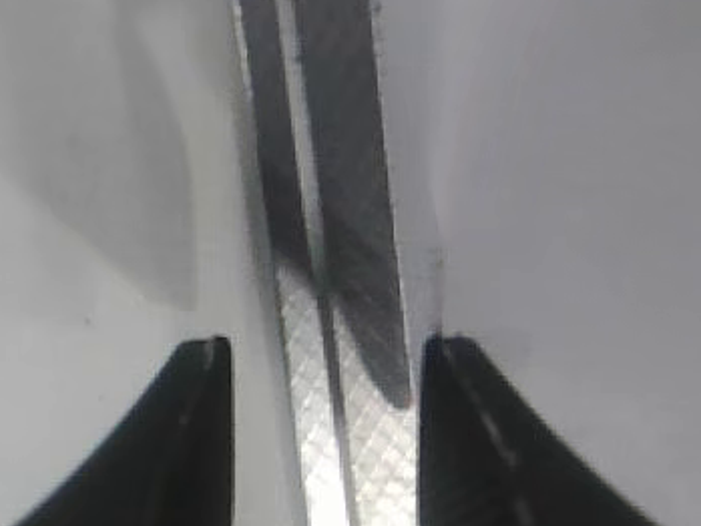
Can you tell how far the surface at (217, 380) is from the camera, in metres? About 0.107 meters
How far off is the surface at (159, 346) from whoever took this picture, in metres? About 0.153 meters
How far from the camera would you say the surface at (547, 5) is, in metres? About 0.132 meters
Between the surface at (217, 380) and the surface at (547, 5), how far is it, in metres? About 0.067 meters
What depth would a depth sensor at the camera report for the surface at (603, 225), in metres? About 0.144 meters
